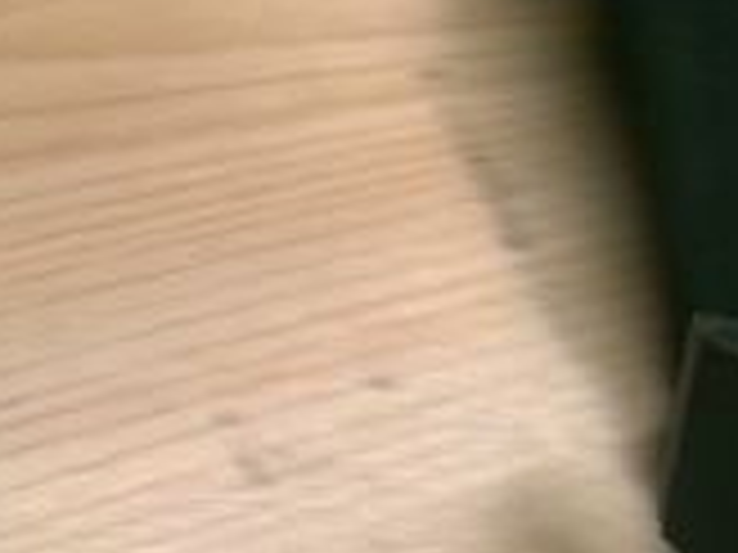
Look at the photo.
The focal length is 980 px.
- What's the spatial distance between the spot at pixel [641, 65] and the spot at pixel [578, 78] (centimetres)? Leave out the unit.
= 0.9
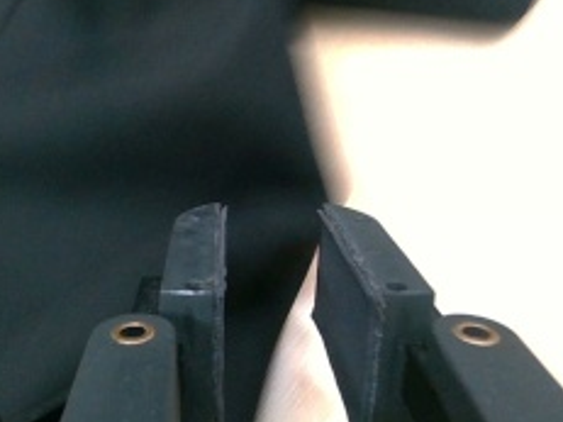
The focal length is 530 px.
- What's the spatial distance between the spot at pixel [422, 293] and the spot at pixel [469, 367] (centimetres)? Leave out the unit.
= 1.2
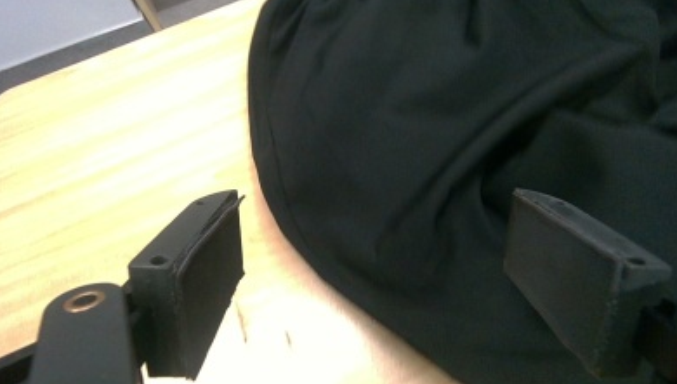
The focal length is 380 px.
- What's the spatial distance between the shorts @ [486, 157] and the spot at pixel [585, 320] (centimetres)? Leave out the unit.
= 15.3
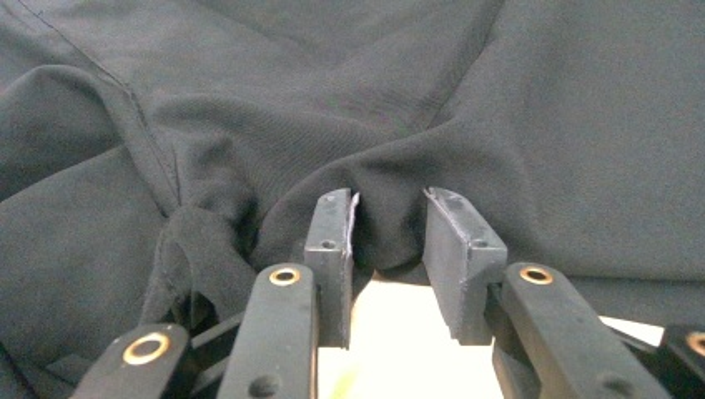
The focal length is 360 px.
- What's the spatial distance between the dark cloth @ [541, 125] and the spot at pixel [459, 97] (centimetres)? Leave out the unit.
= 3.0
